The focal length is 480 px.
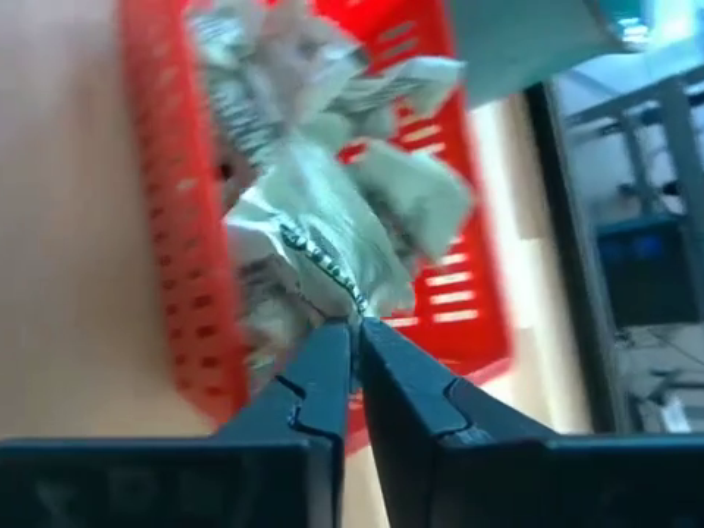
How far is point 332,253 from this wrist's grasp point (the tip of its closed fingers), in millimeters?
23

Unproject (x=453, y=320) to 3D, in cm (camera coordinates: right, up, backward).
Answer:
(3.7, -2.1, -18.0)

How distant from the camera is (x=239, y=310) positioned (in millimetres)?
98

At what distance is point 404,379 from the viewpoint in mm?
79

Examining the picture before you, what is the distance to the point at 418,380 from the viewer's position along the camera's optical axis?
0.255 feet

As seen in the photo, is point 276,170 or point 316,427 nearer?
point 316,427

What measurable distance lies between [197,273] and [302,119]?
0.177 feet

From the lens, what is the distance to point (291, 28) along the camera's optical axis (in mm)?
143

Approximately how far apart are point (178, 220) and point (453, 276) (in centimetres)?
10.3

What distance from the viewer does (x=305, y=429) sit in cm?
6.1

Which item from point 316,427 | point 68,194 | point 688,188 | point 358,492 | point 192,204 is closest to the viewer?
point 316,427

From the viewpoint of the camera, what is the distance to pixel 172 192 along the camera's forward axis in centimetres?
12.1

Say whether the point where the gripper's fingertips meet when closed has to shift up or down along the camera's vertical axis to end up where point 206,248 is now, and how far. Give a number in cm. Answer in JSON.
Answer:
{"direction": "up", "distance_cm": 2.1}

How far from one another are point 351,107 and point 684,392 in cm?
337.6

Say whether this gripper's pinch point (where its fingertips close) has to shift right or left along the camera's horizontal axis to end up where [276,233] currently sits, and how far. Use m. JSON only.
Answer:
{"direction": "left", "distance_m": 0.019}

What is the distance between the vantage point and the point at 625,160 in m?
2.84

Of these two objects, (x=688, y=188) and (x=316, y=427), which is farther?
(x=688, y=188)

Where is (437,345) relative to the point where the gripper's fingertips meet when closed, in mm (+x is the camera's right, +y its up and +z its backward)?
(29, -12, -70)

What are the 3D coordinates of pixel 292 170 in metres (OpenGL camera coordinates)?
(-0.015, 0.024, -0.122)

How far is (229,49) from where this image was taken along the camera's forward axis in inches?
5.19

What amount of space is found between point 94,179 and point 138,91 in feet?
0.10

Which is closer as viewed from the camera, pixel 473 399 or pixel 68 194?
pixel 473 399

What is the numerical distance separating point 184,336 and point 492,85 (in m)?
0.19

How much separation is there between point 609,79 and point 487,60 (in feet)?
11.59

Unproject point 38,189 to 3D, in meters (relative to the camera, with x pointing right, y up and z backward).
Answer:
(-0.085, 0.020, -0.123)

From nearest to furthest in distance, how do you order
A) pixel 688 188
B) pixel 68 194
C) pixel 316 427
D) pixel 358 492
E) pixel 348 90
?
pixel 316 427
pixel 68 194
pixel 348 90
pixel 358 492
pixel 688 188

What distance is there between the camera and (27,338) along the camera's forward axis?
0.379 ft
